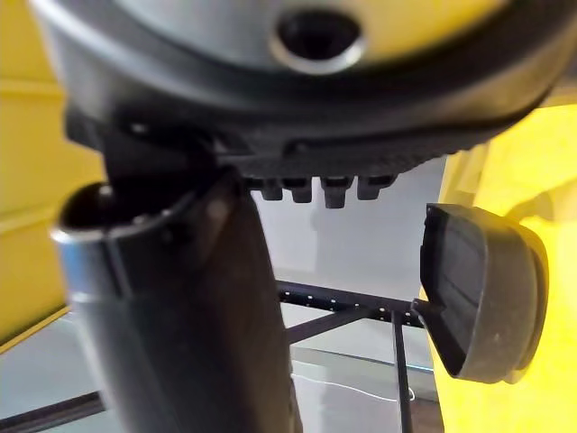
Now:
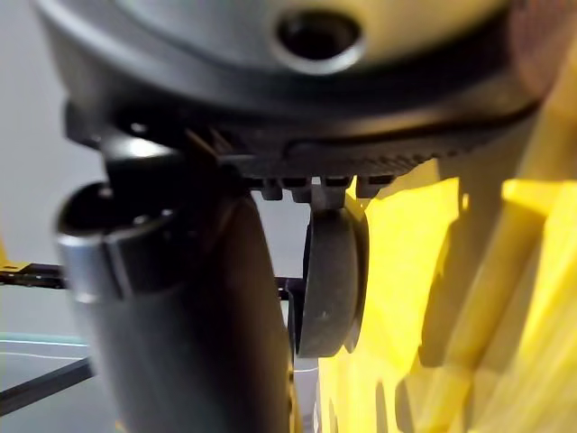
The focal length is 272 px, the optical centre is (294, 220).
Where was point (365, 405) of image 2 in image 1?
out of view
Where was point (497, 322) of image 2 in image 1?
out of view
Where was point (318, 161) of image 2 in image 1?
on the gripper
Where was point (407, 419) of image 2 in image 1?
out of view
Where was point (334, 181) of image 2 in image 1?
on the gripper
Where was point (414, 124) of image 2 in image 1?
on the gripper
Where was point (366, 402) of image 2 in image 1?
out of view
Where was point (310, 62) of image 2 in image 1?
moved
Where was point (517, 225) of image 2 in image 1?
out of view
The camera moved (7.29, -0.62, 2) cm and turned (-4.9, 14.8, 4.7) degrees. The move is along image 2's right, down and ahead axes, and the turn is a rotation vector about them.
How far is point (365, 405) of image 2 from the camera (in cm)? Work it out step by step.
Same point in image 1: out of view, so can't triangulate
Depth ~ 18.8 cm
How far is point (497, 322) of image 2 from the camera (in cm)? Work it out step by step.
Same point in image 1: out of view, so can't triangulate
Depth ~ 8.3 cm
